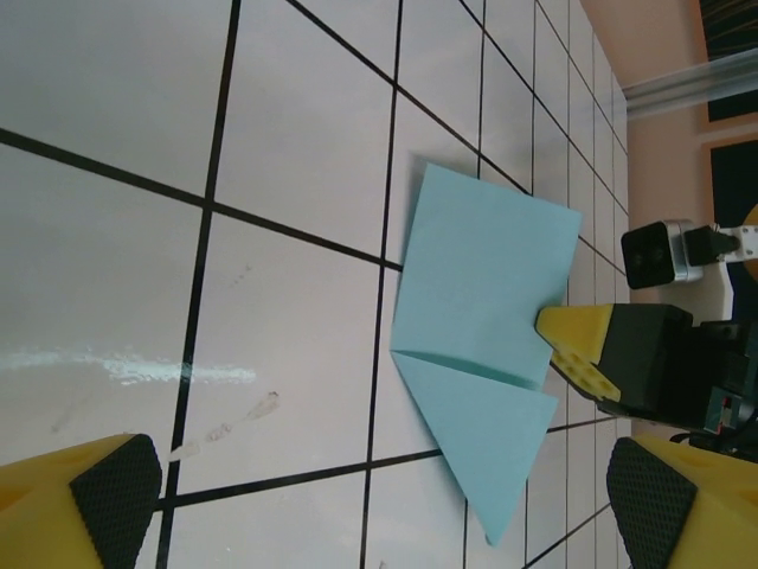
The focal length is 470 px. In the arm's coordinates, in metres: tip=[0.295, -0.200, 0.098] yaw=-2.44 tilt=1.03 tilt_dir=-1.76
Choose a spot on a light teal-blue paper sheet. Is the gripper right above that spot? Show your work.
Light teal-blue paper sheet: pixel (490, 248)
Where the gripper would land: (160, 413)
Offset right in the image ≈ 0.170 m
Offset up in the image ≈ 0.076 m
Image right, in the arm's axes = (cos(yaw), sin(yaw)) = (cos(-2.44), sin(-2.44)) = (-0.764, -0.645)
Image up, in the arm's axes = (-sin(yaw), cos(yaw)) = (0.645, -0.764)
Move = offset right * image right + offset up * image up = 0.170 * (-0.764, -0.645) + 0.076 * (0.645, -0.764) = (-0.081, -0.168) m
Target = tip + move = (0.295, -0.200) + (-0.081, -0.168) = (0.214, -0.368) m
Distance to move = sqrt((-0.081)^2 + (-0.168)^2) = 0.187 m
Lined up (within 0.02 m)? 0.187 >= 0.02, so no
